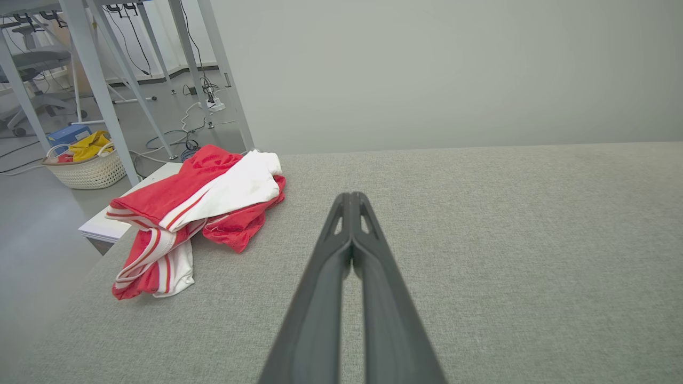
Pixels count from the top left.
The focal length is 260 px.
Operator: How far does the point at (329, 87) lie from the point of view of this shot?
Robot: Around 619 mm.
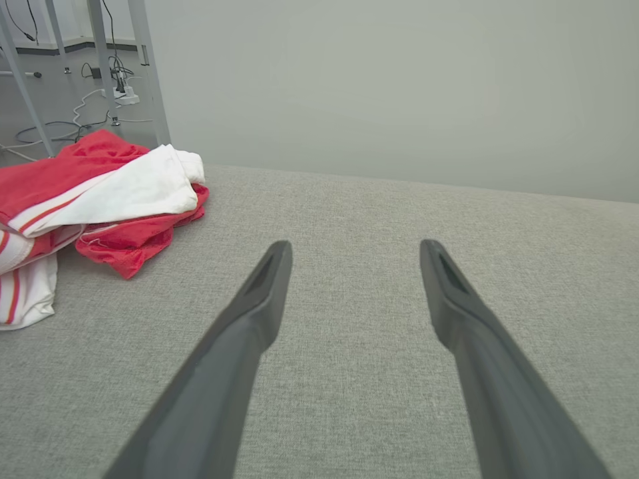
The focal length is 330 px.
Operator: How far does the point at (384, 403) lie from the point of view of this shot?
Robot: Around 200 mm.
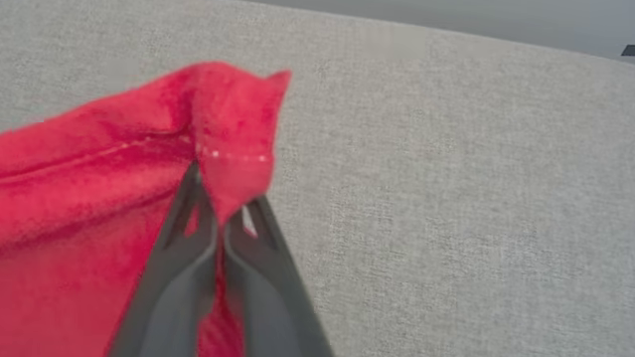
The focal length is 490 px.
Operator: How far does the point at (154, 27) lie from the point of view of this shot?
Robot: Around 311 mm.
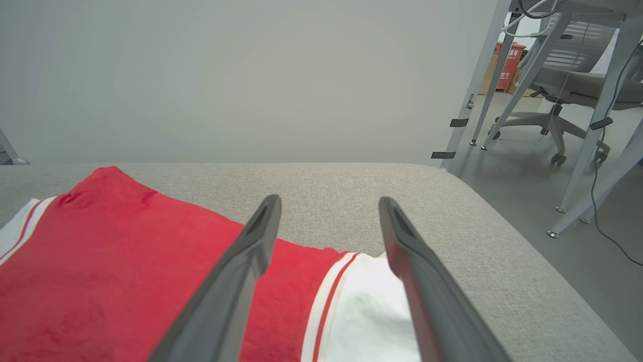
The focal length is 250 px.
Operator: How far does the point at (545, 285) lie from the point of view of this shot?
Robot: Around 248 mm.
